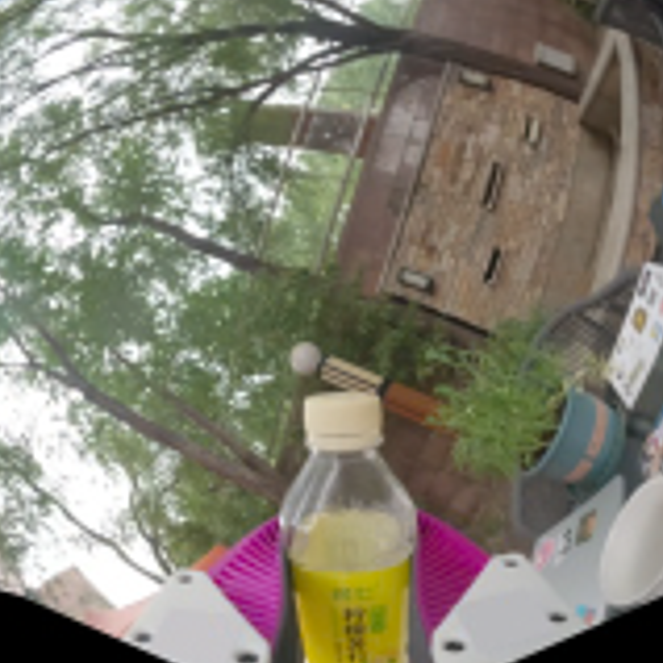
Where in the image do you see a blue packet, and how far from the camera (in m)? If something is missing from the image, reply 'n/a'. n/a
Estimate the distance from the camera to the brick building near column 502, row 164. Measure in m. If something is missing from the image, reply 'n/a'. Roughly 2.83 m
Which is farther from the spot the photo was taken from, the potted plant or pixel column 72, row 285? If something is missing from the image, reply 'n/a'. Pixel column 72, row 285
